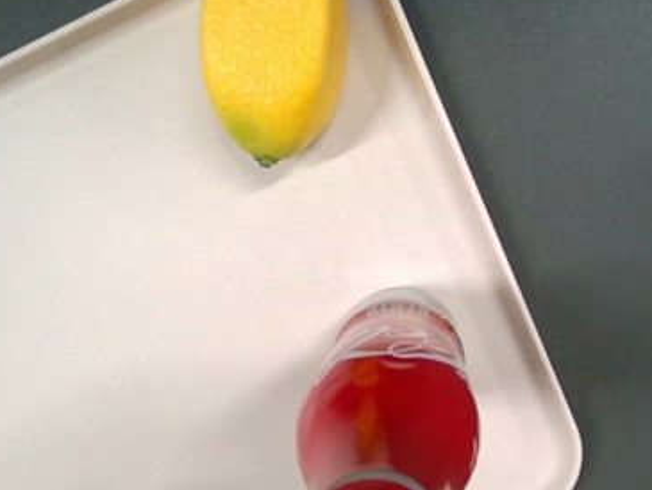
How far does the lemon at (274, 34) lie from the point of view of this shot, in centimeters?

Roughly 23.8 centimeters.

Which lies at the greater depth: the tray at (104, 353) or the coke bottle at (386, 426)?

The tray.

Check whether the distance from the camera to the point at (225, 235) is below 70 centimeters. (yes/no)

Yes.

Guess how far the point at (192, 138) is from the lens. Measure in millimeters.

Roughly 294 millimeters.

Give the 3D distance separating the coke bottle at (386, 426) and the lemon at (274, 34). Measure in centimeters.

Roughly 14.2 centimeters.

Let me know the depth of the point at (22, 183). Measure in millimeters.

Roughly 306 millimeters.

